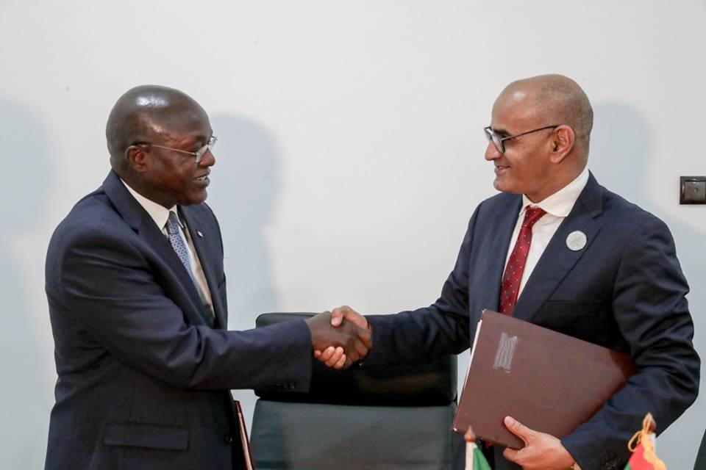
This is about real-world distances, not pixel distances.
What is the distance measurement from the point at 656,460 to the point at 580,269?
872mm

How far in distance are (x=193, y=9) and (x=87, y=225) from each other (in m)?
1.14

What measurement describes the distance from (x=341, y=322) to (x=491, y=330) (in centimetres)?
60

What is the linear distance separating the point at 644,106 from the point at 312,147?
112cm

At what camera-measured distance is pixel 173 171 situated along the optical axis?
205 centimetres

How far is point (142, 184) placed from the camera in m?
2.05

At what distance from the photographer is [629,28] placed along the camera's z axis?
8.76 ft

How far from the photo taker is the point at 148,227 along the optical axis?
1.99 m

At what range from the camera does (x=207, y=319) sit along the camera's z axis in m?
2.10

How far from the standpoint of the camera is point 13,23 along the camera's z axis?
2771 millimetres

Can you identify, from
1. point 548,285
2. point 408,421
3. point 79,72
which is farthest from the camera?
point 79,72

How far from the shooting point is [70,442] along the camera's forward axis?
1937 millimetres

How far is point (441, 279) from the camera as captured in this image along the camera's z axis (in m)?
2.79

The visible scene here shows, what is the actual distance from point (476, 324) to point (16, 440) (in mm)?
1849

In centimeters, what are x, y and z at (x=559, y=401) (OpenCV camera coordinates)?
(46, 37, 181)

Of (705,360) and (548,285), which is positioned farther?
(705,360)

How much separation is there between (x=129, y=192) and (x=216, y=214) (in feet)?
2.57

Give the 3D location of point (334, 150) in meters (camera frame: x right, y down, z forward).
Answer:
(-0.06, -0.29, 2.76)

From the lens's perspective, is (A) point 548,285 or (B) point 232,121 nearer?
(A) point 548,285

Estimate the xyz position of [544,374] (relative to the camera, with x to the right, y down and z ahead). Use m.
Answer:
(0.43, 0.31, 1.79)

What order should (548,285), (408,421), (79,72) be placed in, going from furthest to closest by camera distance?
(79,72) → (408,421) → (548,285)

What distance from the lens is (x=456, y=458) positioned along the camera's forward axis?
217 centimetres

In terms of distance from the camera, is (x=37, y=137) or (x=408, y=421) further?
(x=37, y=137)
